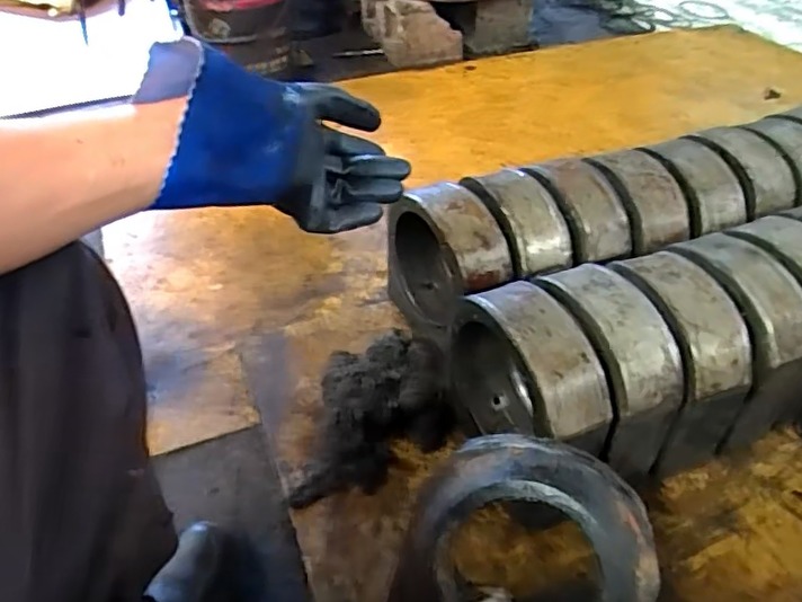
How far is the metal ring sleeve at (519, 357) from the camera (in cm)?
76.7
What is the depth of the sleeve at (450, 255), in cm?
95.9
